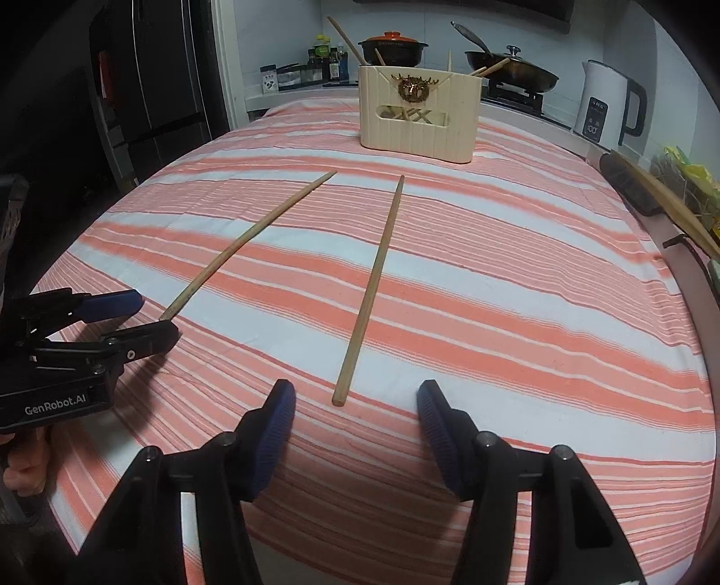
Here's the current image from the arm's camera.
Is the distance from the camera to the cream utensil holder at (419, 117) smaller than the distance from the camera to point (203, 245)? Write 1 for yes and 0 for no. 0
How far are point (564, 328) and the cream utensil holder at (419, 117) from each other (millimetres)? 295 millimetres
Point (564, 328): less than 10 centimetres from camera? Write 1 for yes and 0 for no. 0
